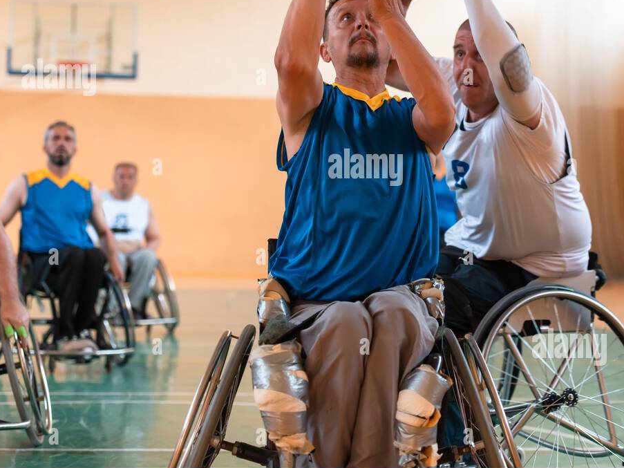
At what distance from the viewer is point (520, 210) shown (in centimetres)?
252

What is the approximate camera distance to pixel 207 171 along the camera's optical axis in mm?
12657

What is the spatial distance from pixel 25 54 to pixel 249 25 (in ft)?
9.41

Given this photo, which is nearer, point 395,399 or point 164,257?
point 395,399

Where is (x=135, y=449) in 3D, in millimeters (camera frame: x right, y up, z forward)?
(-560, -683, 3025)

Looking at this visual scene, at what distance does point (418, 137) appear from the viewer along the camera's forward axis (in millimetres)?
1945

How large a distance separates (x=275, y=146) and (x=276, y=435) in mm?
11213

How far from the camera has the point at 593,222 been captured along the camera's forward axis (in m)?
11.6

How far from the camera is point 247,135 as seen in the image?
12593mm

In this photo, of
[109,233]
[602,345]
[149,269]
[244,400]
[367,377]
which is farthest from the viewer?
[149,269]

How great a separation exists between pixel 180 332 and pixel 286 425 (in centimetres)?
494

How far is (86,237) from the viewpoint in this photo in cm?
490

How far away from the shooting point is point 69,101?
40.6ft

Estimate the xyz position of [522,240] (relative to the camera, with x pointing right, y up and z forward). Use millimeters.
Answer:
(581, -20, 2547)

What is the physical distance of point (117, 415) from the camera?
3.62m

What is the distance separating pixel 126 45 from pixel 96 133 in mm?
1225

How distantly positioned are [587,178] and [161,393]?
28.8ft

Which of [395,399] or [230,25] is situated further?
[230,25]

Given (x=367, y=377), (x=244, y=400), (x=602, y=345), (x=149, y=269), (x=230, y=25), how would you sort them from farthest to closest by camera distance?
(x=230, y=25) > (x=149, y=269) > (x=244, y=400) > (x=602, y=345) > (x=367, y=377)

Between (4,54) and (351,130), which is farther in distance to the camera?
(4,54)

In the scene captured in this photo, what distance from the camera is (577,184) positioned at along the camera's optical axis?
262cm

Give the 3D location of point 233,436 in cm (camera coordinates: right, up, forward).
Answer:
(-27, -69, 324)

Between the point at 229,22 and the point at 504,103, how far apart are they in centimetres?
998
